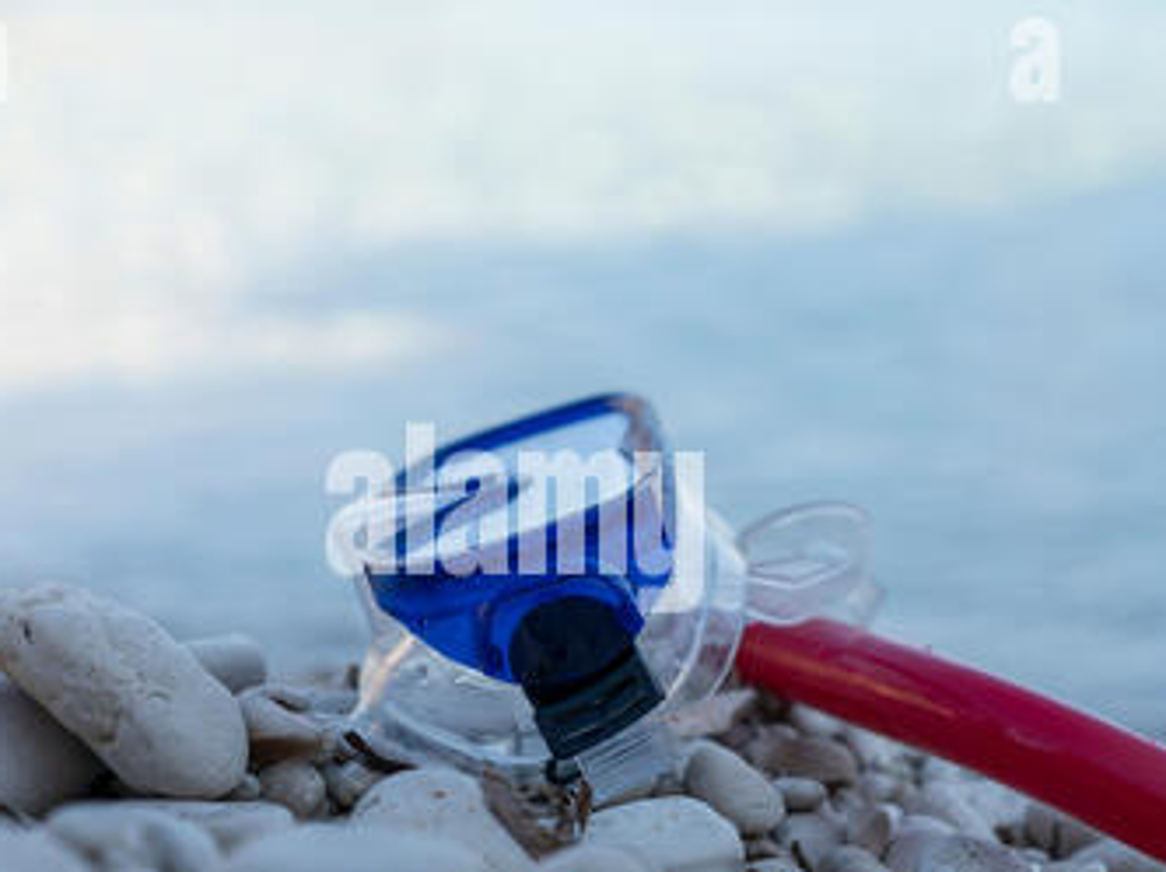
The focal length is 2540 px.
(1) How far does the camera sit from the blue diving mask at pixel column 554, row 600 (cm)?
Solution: Approximately 84.6 centimetres
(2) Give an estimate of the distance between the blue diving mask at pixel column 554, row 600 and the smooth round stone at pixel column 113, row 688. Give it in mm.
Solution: Approximately 150 millimetres
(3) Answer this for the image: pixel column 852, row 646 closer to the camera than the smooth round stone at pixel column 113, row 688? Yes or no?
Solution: No
